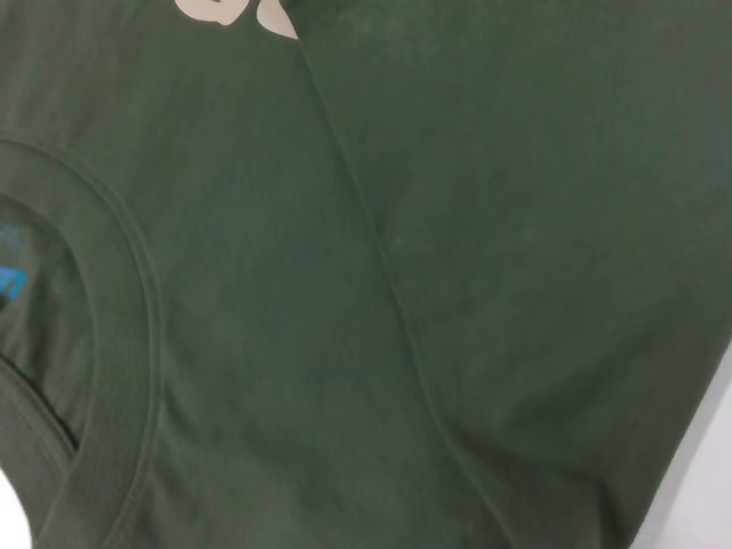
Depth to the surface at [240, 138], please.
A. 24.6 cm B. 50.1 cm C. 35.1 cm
A.
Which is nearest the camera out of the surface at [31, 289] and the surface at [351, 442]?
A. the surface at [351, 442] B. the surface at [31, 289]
A.
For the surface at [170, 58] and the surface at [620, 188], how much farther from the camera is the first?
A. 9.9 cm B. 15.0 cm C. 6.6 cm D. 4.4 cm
D.
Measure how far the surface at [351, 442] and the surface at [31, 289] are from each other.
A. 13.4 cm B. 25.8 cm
A.
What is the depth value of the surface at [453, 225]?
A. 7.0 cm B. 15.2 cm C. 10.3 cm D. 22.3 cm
D.
